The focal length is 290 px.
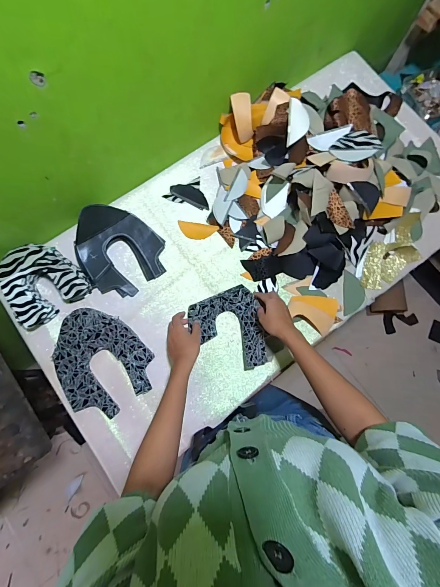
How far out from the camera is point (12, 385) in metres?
0.65

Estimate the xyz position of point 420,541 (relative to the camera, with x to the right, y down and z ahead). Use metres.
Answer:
(0.131, 0.161, 0.187)

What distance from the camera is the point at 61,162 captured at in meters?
0.57

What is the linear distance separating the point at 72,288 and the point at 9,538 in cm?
124.3

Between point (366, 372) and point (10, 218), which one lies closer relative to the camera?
point (10, 218)

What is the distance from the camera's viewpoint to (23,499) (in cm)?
121.0

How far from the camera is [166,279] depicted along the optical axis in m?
0.71

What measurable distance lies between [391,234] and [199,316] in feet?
1.77

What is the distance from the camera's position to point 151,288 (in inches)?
27.77

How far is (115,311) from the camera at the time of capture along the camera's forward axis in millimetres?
698

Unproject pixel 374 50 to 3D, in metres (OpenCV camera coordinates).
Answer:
(0.487, -0.770, 0.907)

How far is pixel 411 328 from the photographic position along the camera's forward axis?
4.696 feet

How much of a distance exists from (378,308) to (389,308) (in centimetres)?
5.2

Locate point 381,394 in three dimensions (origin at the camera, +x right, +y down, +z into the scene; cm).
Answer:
(78.1, 48.8, 138.2)

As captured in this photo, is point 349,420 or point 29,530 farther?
point 29,530

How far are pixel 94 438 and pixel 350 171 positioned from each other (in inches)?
31.88

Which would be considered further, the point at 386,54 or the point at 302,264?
the point at 386,54

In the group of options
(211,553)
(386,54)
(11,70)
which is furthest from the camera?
(386,54)

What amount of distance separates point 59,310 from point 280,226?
573 millimetres

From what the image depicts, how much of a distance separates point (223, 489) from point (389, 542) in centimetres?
13.4

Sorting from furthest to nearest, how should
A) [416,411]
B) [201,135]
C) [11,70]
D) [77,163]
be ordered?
[416,411] > [201,135] > [77,163] > [11,70]

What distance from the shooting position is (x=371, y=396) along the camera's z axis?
54.74 inches

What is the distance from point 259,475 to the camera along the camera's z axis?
27.1 cm
